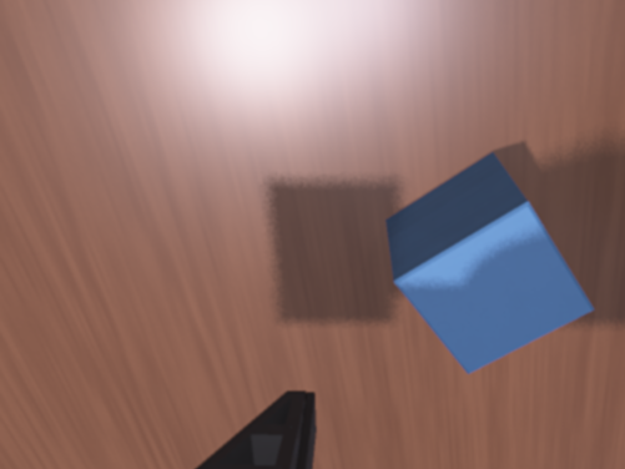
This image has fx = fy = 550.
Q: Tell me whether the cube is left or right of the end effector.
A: left
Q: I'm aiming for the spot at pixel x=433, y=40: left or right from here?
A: left
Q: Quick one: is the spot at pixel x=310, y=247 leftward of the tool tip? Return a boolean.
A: true
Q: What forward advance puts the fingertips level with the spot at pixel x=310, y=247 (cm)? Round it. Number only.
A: 4
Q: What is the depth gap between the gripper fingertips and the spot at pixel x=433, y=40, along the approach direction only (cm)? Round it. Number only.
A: 4
